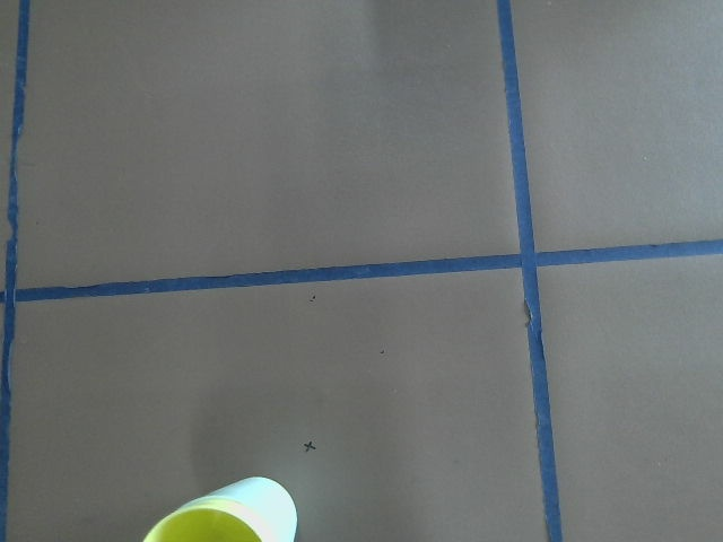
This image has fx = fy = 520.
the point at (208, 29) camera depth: 42.6 cm.
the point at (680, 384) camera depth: 35.8 cm.
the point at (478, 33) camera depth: 40.4 cm.
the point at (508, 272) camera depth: 37.9 cm.
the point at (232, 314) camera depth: 39.3 cm.
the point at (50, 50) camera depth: 43.6 cm.
